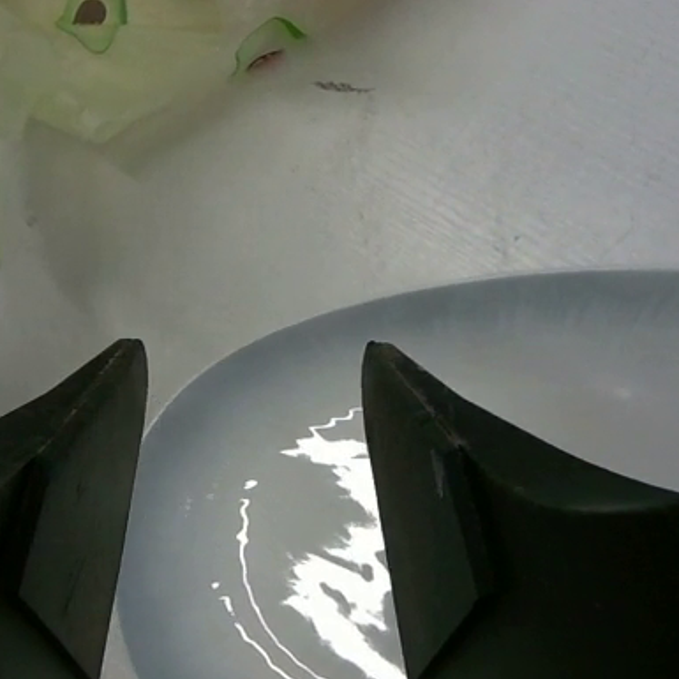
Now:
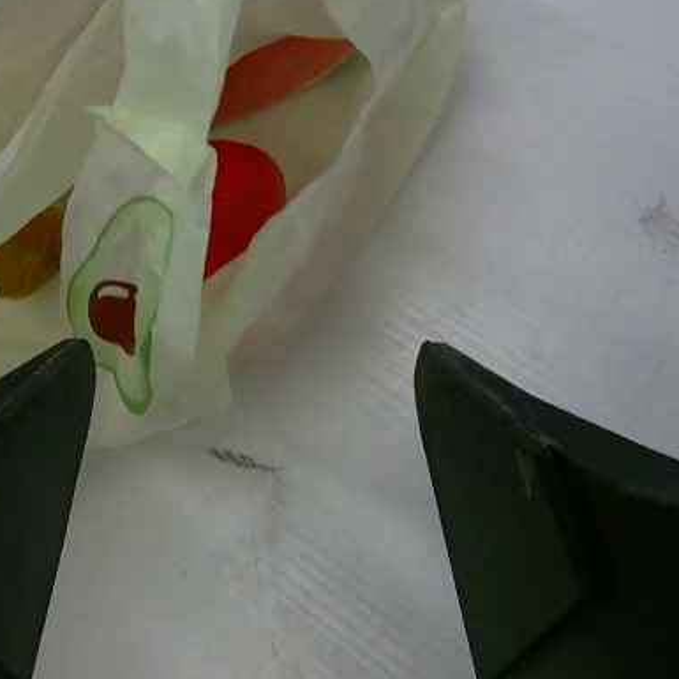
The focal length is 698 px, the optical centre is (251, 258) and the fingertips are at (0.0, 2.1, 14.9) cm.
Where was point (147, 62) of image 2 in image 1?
out of view
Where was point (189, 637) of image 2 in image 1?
[295, 213]
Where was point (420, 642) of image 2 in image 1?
[476, 197]
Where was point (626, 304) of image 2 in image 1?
out of view
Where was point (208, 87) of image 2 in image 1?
out of view
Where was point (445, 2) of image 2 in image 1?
out of view
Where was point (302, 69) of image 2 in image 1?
out of view
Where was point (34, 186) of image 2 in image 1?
out of view
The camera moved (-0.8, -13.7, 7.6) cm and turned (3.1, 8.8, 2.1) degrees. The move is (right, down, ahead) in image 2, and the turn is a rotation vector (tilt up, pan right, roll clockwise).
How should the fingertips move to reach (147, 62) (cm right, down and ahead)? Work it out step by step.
Match in image 1: out of view, so can't triangulate
Estimated depth ≈ 15.8 cm
Right of the camera = (x - centre x) × depth / focal length = (147 - 251) × 15.8 / 698 = -2.4 cm
Down from the camera = (y - centre y) × depth / focal length = (62 - 258) × 15.8 / 698 = -4.4 cm
Offset = (right, down, depth) - fingertips = (-2.4, -4.4, 15.8) - (0.0, 2.1, 14.9) = (-2.4, -6.5, 0.9) cm
Between the fingers? no
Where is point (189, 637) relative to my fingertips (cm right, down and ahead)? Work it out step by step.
Match in image 1: (295, 213)
Lens distortion: small
Without the rotation = (295, 213) rotated by (-3.1, -8.8, -2.1) degrees = (187, 251)
Disparity in y = 251 - 637 = -386 px
Pixels from centre = 251 - 258 = -7 px
Depth = (focal length × move down - pixels from centre × move ahead) / disparity = (698 × (-13.7) - (-7) × 7.6) / (-386) = (-9562.6 - (-53.2)) / (-386) = -9509.4 / (-386) = 24.6 cm
Right of the camera = (x - centre x) × depth / focal length = (189 - 251) × 24.6 / 698 = -2.2 cm
Down from the camera = (y - centre y) × depth / focal length = (637 - 258) × 24.6 / 698 = 13.4 cm
Offset = (right, down, depth) - fingertips = (-2.2, 13.4, 24.6) - (0.0, 2.1, 14.9) = (-2.2, 11.3, 9.7) cm
Between the fingers? no
